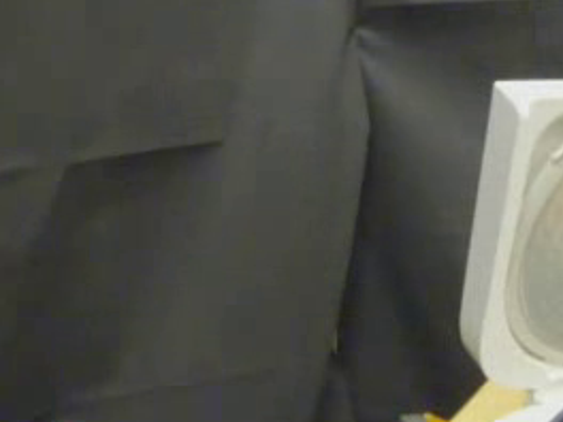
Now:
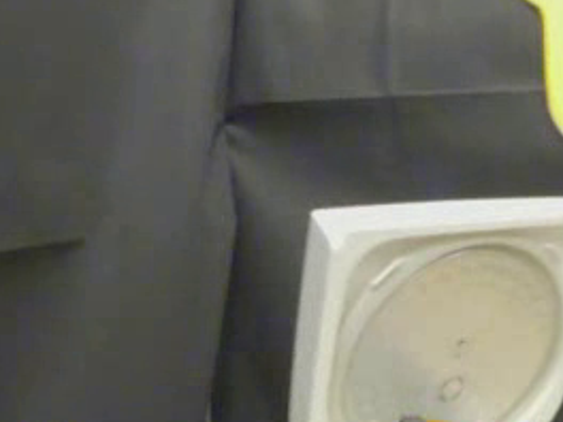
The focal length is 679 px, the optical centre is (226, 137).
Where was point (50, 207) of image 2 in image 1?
[191, 111]
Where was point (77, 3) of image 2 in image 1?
out of view
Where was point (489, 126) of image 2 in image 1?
out of view
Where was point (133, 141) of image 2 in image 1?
[270, 47]
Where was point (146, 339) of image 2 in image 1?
[282, 247]
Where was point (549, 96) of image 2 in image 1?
out of view
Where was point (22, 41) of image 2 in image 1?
out of view
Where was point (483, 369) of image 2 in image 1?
out of view
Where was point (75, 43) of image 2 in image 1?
out of view
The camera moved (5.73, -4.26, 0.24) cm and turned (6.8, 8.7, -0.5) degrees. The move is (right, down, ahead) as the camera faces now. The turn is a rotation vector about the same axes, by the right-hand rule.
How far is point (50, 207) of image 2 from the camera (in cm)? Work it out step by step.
Same point in image 1: (191, 111)
Lens distortion: too large to triangulate
Estimated depth ≈ 94.3 cm
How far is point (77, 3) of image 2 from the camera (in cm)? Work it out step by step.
Same point in image 1: out of view, so can't triangulate
Estimated depth ≈ 99.6 cm
